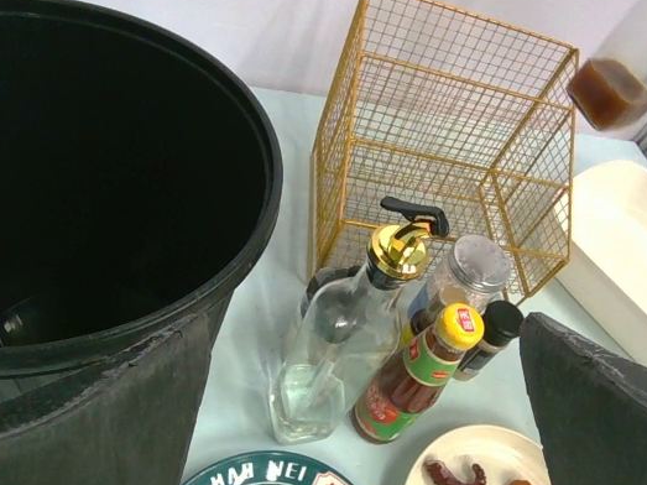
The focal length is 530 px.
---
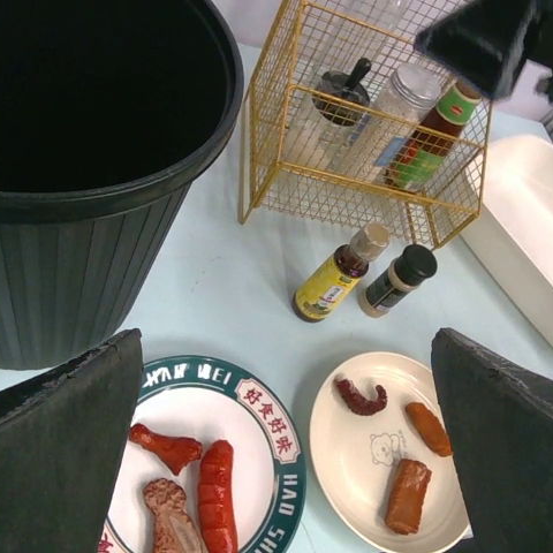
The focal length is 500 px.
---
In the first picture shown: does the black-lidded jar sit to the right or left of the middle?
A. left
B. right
B. right
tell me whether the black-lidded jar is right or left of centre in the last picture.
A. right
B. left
A. right
